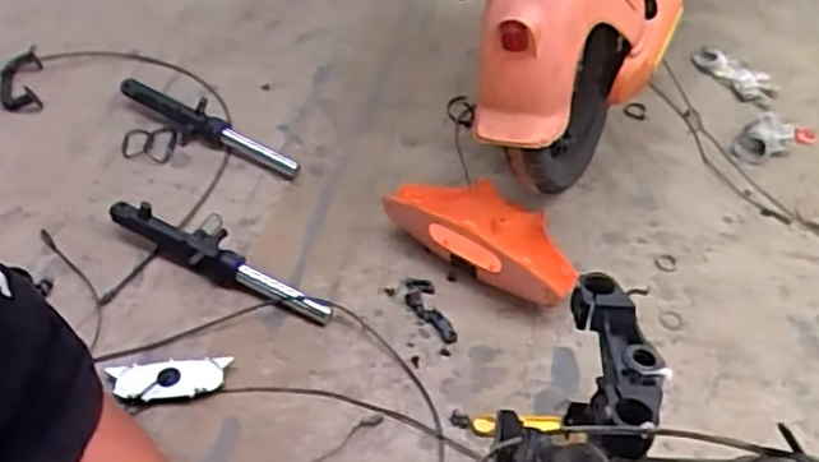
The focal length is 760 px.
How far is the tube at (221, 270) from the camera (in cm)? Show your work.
Opposite edges: (113, 203), (332, 309)
True size ≈ 33.3 cm
Apparent size = √((332 − 113)² + (309 − 203)²) = 243 px
Distance = focal length × true size ÷ apparent size = 760 × 33.3 ÷ 243 = 104.1 cm
